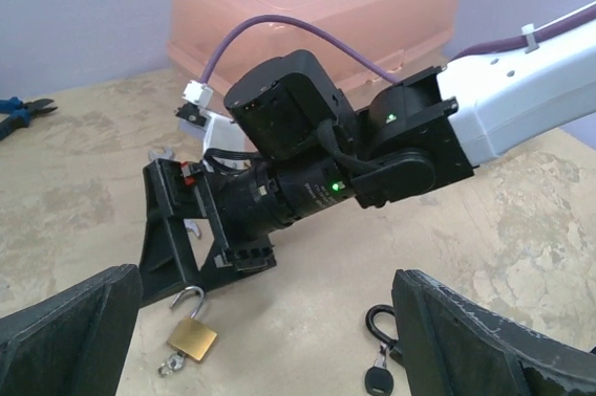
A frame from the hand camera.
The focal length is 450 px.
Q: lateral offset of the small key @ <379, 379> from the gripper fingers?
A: 9.1 cm right
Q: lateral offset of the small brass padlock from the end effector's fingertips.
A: 8.2 cm left
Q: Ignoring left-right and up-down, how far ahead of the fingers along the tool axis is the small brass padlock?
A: 10.2 cm
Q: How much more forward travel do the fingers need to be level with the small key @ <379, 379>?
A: 7.3 cm
